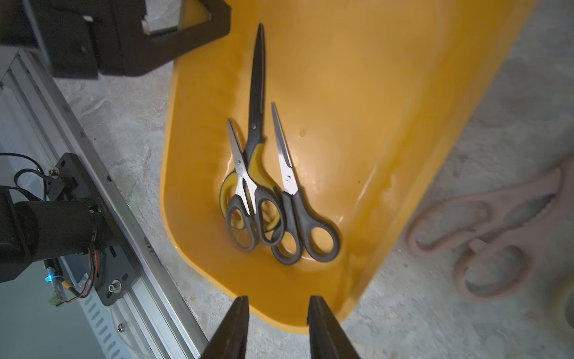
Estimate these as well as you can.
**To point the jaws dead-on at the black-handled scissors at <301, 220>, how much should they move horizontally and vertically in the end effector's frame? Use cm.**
1.7 centimeters to the right, 2.0 centimeters down.

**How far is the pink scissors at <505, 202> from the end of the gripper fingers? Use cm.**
18.7 centimeters.

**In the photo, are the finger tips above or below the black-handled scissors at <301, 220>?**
Below.

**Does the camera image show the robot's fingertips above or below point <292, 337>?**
Above.

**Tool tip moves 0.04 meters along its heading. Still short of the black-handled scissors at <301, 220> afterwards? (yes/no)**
Yes.

